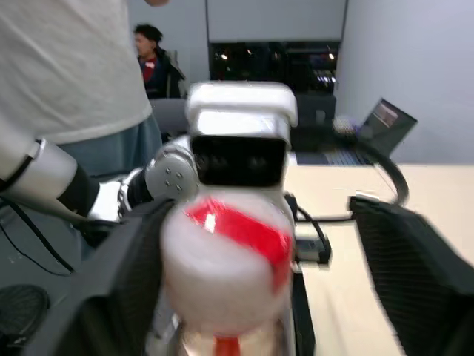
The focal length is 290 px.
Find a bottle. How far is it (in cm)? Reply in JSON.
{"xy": [227, 240], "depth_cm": 8.3}
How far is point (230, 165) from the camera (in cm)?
12.1
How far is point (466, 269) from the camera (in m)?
0.063
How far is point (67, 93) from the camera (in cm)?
57.2
